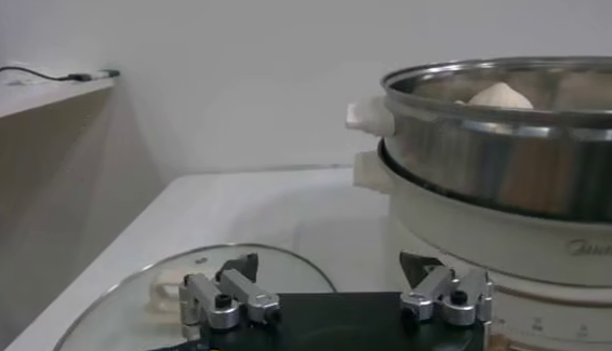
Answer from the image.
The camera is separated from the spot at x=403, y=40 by 25 in.
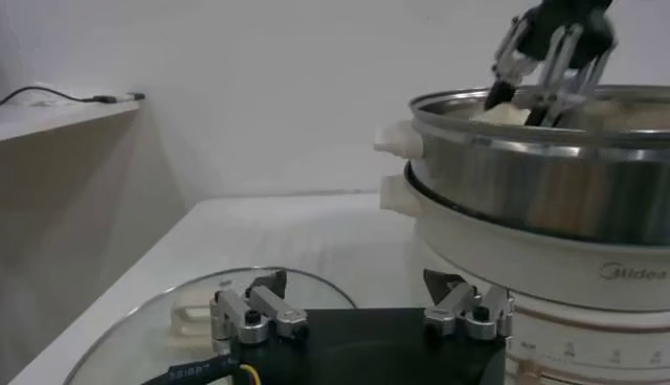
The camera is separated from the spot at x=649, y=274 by 9 in.
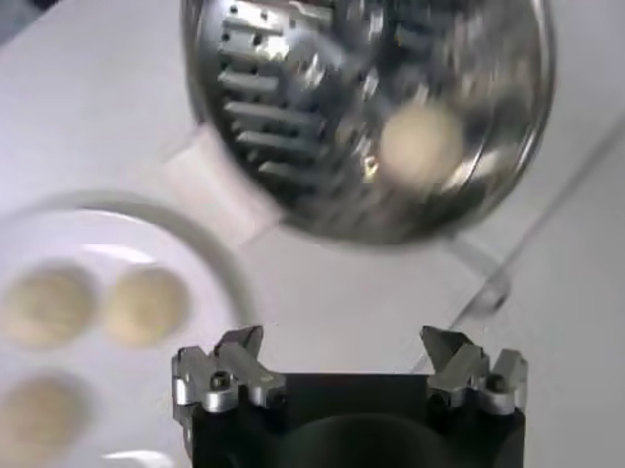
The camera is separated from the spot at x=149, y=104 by 18 in.
